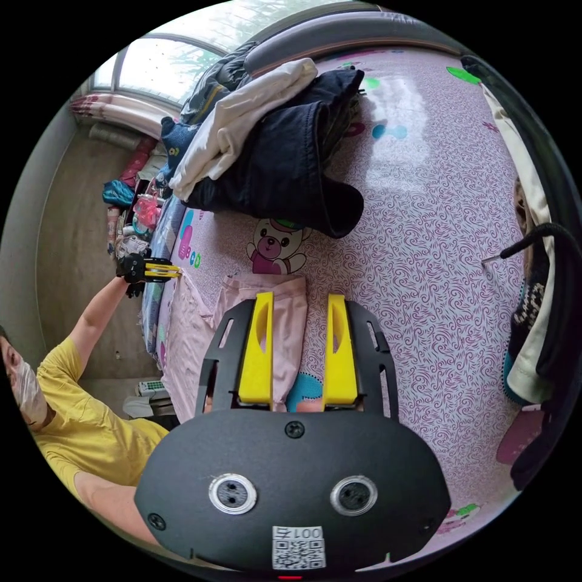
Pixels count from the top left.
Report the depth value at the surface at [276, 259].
Around 0.244 meters

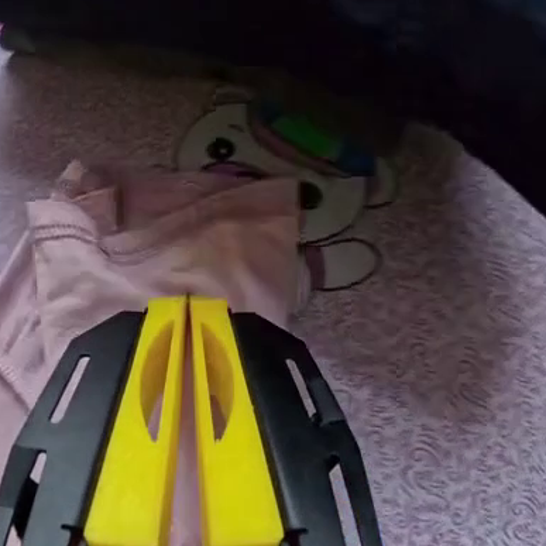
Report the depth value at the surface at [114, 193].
Around 0.205 meters

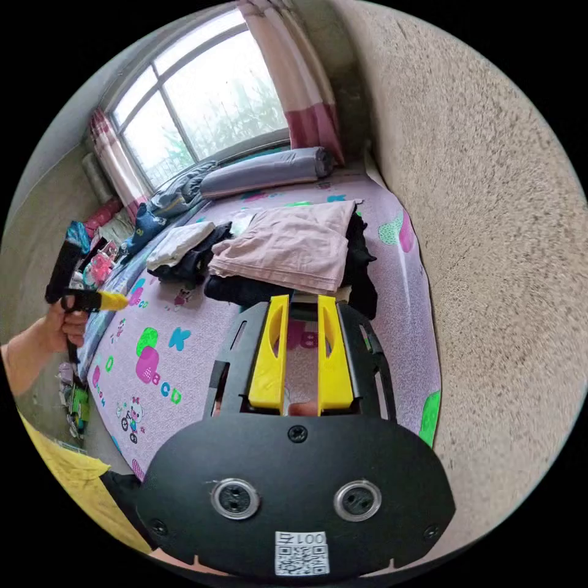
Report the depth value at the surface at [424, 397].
Around 0.240 meters

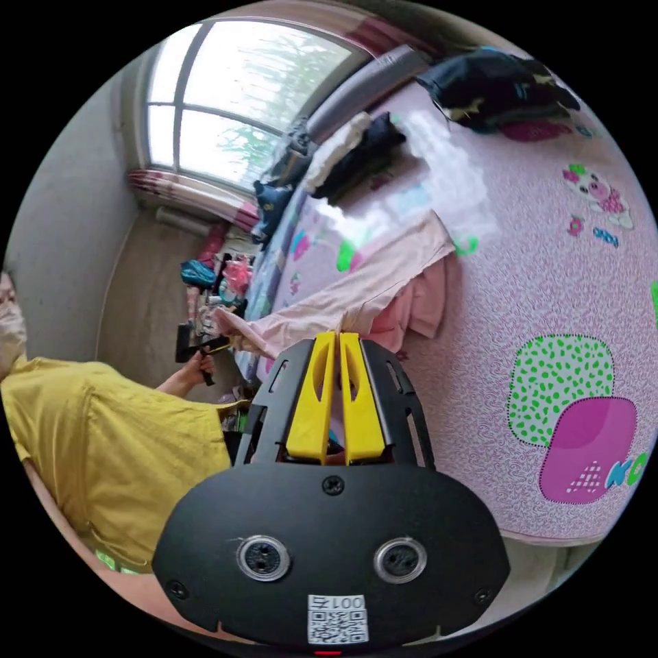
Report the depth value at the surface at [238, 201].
Around 1.964 meters

